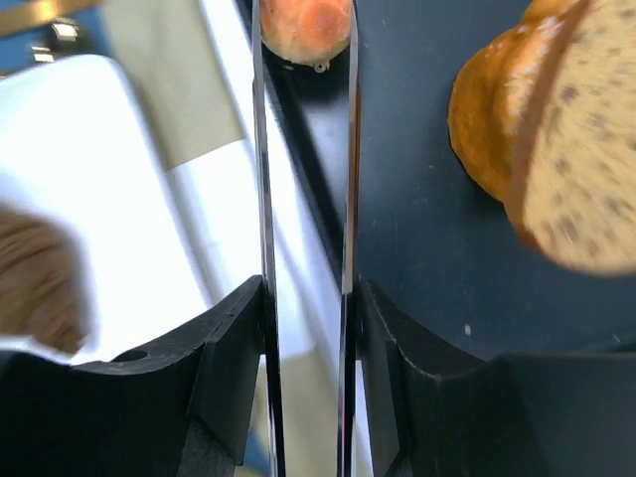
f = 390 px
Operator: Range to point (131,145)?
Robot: Its depth is about 231 millimeters.
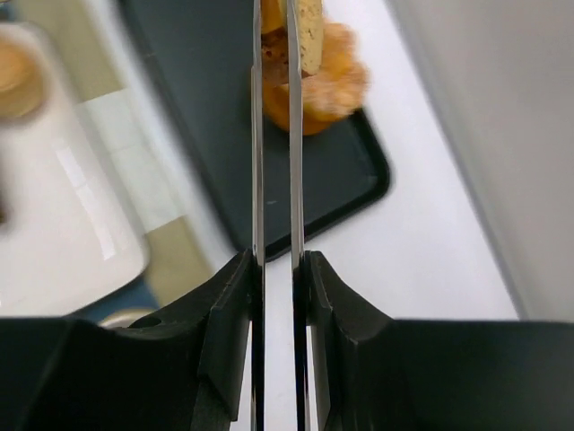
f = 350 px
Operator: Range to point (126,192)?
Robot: Its depth is about 326 millimeters.
